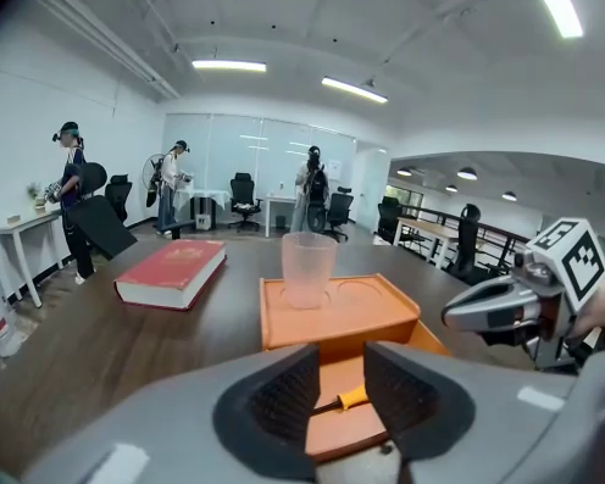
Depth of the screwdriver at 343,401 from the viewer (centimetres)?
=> 16 cm
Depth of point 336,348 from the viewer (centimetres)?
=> 21 cm
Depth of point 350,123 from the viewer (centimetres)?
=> 370 cm
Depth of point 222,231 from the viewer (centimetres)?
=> 336 cm
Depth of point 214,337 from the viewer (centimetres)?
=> 27 cm
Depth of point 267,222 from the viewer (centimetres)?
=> 322 cm
